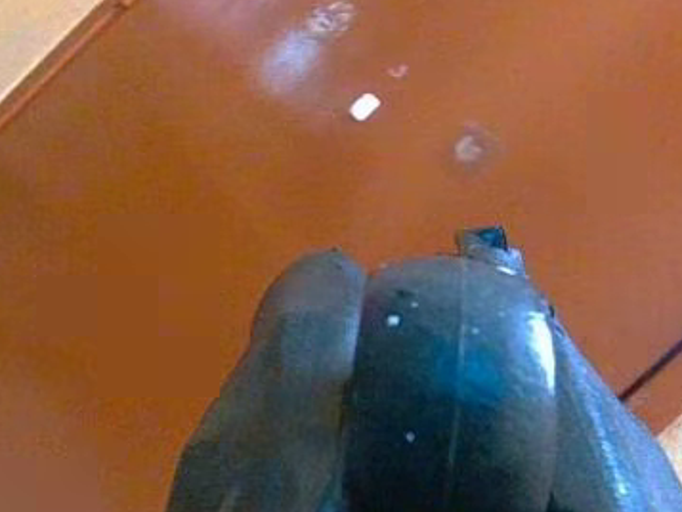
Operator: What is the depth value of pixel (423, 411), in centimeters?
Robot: The distance from the camera to pixel (423, 411) is 5.9 centimetres.
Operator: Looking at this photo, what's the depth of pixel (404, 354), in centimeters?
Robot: From the lens, pixel (404, 354) is about 6.1 centimetres away.
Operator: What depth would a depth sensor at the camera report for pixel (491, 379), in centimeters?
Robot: Pixel (491, 379) lies at roughly 6.0 centimetres from the camera.
